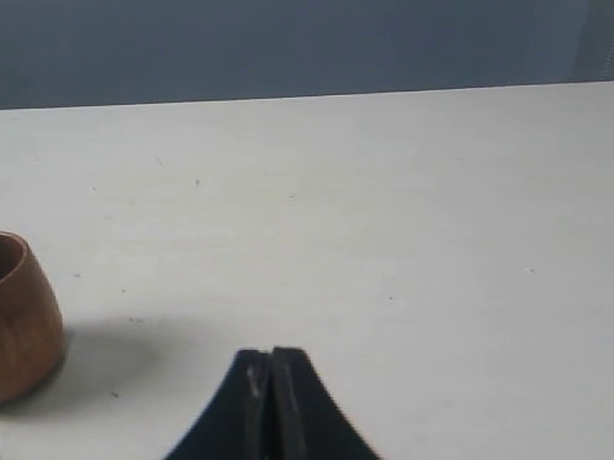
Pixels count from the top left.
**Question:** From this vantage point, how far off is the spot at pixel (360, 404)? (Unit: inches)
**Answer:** 13.0in.

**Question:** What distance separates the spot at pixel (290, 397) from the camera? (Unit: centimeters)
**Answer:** 9.5cm.

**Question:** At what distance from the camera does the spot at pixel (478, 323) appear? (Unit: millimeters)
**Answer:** 381mm.

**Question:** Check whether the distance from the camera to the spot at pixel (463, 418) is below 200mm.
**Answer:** No.

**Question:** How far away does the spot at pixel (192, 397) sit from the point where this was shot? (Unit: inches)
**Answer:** 13.2in.

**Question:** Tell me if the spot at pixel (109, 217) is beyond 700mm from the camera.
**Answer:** No.

